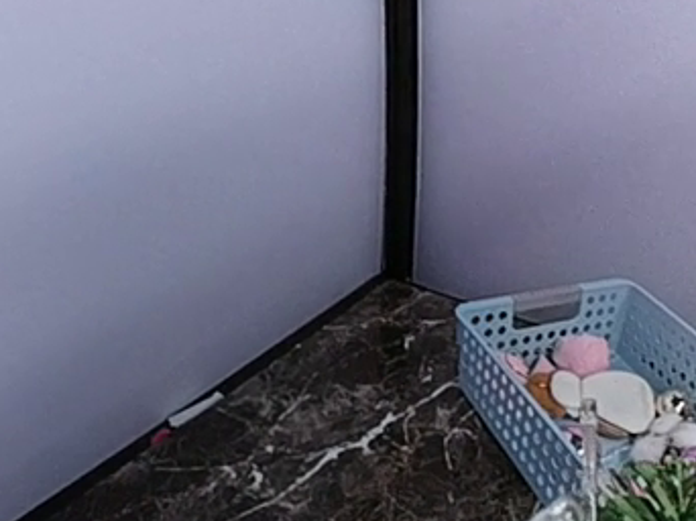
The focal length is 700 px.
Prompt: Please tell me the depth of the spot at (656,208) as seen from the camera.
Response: 72.0 cm.

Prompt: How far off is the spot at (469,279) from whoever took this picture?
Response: 89.8 cm.

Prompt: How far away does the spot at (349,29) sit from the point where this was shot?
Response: 74.5 cm.

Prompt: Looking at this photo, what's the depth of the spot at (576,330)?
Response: 68.4 cm.

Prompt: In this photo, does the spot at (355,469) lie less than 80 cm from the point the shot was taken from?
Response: Yes.

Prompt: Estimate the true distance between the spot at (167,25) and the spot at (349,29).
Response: 26.0 cm.

